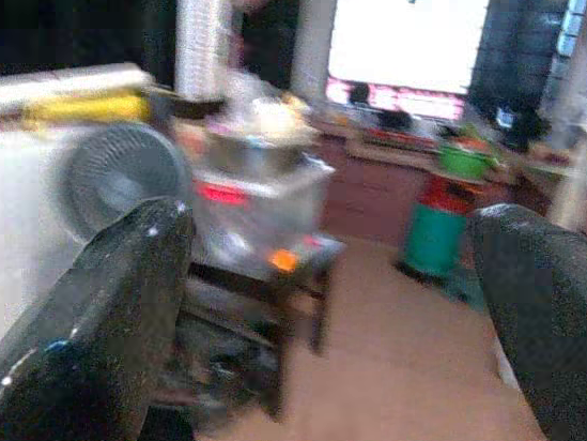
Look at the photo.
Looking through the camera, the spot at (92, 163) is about 30 inches away.
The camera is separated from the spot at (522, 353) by 3 inches.
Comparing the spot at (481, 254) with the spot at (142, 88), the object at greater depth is the spot at (142, 88).
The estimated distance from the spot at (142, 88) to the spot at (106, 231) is 43 inches.
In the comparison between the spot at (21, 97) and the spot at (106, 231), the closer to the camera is the spot at (106, 231).
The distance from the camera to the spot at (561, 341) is 3 inches.
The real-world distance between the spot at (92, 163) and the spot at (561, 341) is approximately 32 inches.
